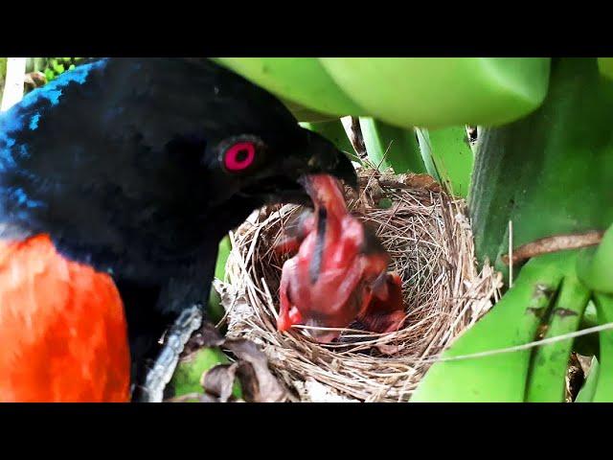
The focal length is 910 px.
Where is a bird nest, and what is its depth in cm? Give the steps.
Position in the image: (425, 292)
Opposite edges: (230, 336), (473, 252)
Span in pixels = sqrt((473 - 230)^2 + (336 - 252)^2) = 257 px
True span ≈ 9.5 cm
Distance from the camera = focal length * true span / span in pixels = 910 * 9.5 / 257 = 33.6 cm
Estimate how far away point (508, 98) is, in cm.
18.7
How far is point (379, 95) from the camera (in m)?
0.183
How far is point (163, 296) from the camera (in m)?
0.267
